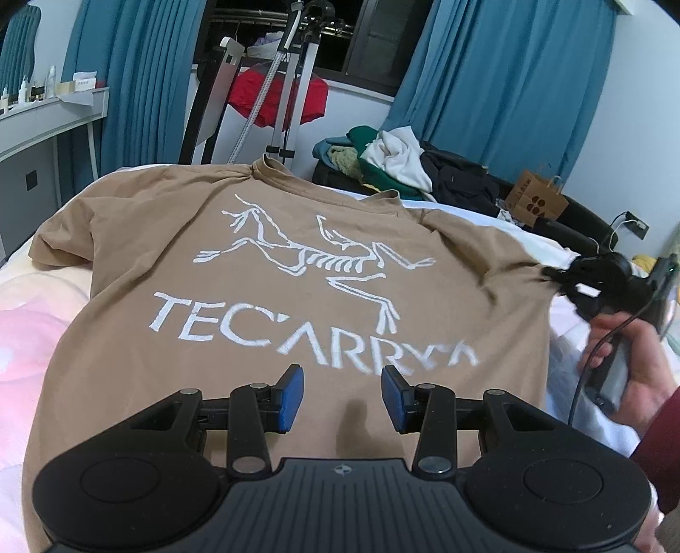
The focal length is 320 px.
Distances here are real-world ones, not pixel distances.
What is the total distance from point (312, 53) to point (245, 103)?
0.340m

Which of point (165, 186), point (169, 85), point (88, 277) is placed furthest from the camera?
point (169, 85)

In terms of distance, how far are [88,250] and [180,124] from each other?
144.4 centimetres

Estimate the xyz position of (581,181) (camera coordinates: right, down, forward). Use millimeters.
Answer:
(1591, -789, 1593)

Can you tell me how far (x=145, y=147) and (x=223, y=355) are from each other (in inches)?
63.62

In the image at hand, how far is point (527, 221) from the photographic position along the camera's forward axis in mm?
1599

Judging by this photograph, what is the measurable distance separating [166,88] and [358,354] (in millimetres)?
1609

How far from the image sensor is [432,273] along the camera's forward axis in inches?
14.96

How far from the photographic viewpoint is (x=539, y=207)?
154.9cm

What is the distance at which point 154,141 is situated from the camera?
1.255 metres

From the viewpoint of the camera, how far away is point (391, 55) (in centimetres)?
134.6

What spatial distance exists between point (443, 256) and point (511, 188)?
1663mm

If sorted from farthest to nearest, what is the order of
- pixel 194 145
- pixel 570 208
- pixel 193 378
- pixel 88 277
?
pixel 570 208
pixel 194 145
pixel 88 277
pixel 193 378

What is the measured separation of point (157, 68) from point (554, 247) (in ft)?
5.831

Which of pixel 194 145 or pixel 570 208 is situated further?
pixel 570 208

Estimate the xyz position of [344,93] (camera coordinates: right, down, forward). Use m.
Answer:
(0.001, -1.039, 1.370)

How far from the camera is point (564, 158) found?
1632 millimetres

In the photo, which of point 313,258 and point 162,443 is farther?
point 313,258

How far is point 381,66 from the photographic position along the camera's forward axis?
138.2cm

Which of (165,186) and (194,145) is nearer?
(165,186)

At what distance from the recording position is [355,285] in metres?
0.326

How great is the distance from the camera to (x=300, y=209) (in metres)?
0.409

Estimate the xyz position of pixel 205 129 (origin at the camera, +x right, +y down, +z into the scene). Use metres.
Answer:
(-0.434, -0.533, 0.831)
